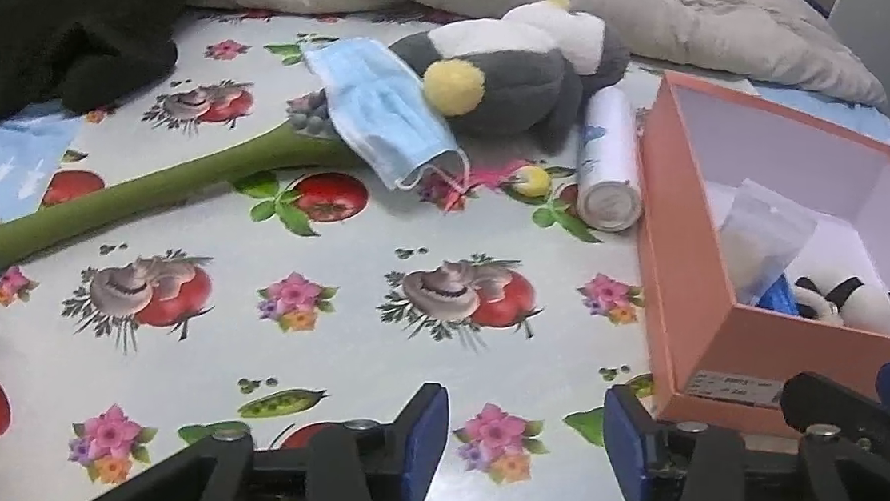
Q: Which way would a fan aimed from the blue face mask at the white cylinder near (607, 158) push the air, left or right as seen by the camera?
A: right
Q: A list of the two items meant to run from left to right was accidentally written right to left. Which item heads that mistaken list, the white cylinder near (607, 158) or the blue face mask?
A: the white cylinder
